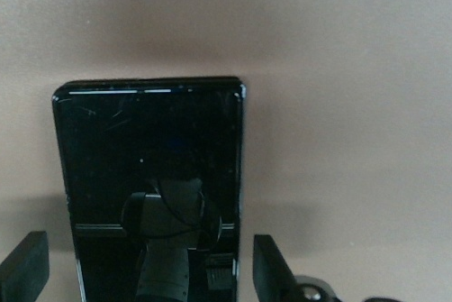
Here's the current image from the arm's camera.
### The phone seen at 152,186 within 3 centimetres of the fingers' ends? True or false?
False.

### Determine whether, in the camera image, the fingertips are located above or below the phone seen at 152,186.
Below.

